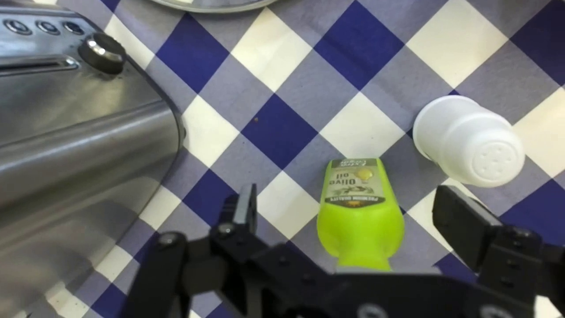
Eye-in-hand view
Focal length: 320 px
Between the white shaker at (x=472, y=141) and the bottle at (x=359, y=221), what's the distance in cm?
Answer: 7 centimeters.
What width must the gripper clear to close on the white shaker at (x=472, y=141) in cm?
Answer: 4 centimeters.
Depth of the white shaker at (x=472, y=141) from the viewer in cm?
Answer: 15 centimeters.
